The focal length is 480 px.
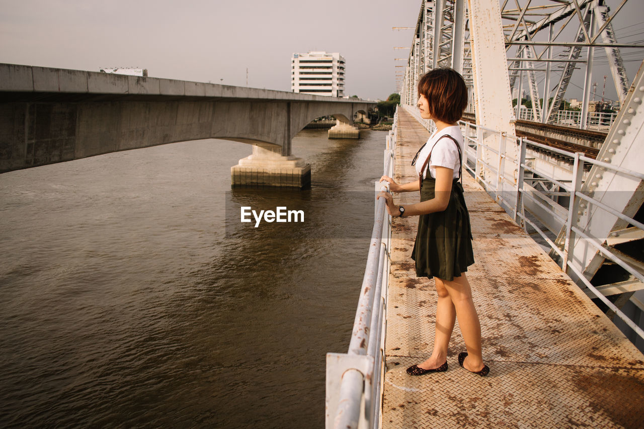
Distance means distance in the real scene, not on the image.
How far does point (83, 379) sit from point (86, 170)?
18.0 meters

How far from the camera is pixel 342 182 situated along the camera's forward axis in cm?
2280

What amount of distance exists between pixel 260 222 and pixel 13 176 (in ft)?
39.2

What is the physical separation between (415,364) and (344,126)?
51568 millimetres

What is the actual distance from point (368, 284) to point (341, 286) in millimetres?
8146

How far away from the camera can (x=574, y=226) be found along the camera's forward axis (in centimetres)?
449

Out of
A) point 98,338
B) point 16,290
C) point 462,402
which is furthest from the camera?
point 16,290

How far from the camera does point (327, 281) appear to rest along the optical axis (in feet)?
33.1

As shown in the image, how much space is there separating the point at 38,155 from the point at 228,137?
866cm

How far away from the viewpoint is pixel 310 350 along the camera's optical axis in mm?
7348

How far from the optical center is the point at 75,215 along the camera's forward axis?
14.5m

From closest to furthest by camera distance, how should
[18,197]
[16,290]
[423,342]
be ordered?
[423,342] < [16,290] < [18,197]

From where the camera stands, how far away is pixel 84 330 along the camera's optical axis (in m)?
7.80

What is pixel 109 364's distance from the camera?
6941 mm

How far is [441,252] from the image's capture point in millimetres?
2580

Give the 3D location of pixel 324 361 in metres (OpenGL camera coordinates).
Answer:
(0.03, -2.15, -6.96)

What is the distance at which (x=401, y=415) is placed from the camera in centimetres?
244

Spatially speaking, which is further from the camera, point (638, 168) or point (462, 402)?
point (638, 168)

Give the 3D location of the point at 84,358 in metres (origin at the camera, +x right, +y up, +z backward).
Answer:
(-3.52, -2.14, -7.04)

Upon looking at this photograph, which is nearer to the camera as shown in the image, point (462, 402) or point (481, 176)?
point (462, 402)

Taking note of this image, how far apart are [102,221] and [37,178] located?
26.4 ft

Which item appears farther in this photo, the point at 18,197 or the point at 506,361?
the point at 18,197

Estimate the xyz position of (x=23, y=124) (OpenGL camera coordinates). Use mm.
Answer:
(-5031, 1511, -8023)
